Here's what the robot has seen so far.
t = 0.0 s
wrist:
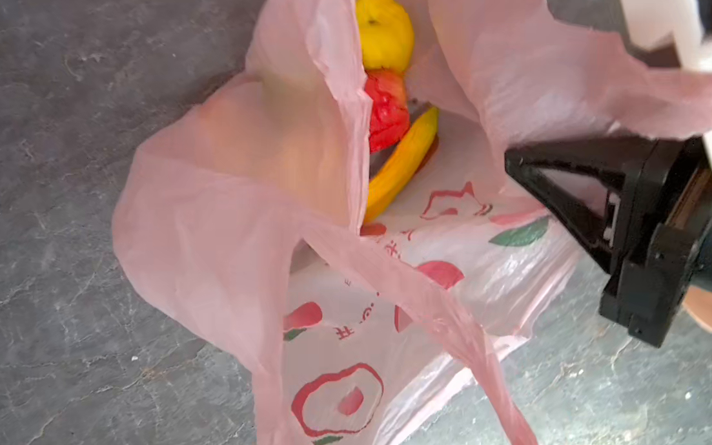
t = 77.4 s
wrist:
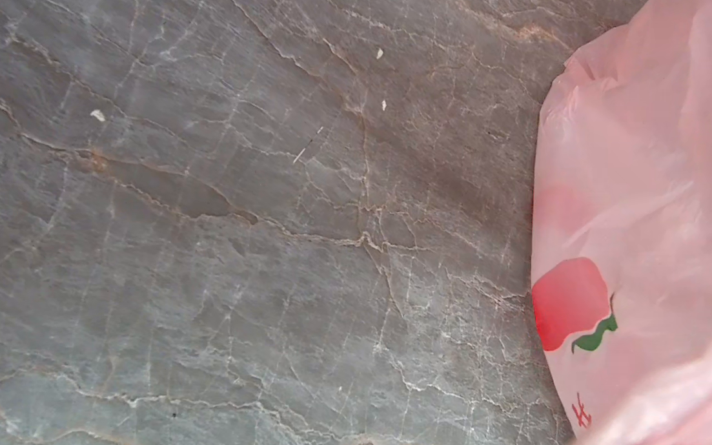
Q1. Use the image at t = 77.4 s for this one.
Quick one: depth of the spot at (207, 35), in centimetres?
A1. 22.9

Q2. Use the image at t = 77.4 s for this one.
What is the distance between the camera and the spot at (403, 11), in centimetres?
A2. 26.7

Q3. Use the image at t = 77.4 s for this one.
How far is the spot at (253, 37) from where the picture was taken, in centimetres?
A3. 23.5

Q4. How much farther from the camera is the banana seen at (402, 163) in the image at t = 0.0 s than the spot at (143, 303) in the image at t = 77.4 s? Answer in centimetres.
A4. 18.9

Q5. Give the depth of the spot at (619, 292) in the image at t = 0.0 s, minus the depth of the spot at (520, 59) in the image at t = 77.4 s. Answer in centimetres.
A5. -11.4

